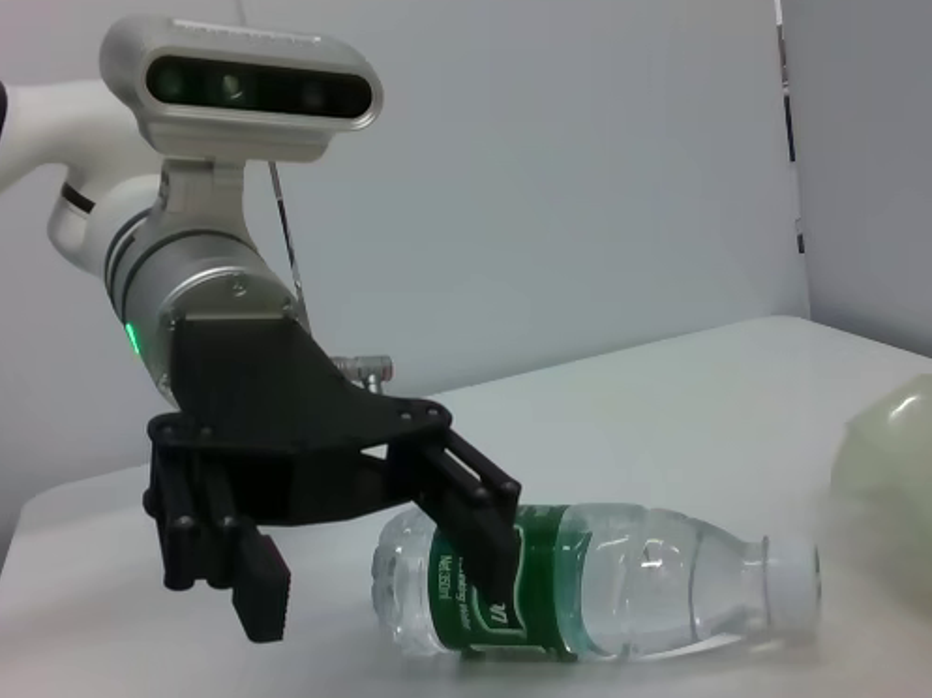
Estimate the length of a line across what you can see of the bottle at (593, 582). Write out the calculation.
Physical span ≈ 17.8 cm
Edge pixels: (374, 582), (818, 582)
Span in pixels = 818 - 374 = 444 px
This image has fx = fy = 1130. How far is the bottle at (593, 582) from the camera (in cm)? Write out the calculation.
Depth = focal length · physical span / span in pixels = 1130 · 17.8 / 444 = 45.3 cm
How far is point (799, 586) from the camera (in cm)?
43.3
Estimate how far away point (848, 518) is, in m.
0.554
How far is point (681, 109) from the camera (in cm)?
88.2
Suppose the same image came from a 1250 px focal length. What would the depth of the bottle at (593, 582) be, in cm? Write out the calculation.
Depth = focal length · physical span / span in pixels = 1250 · 17.8 / 444 = 50.1 cm
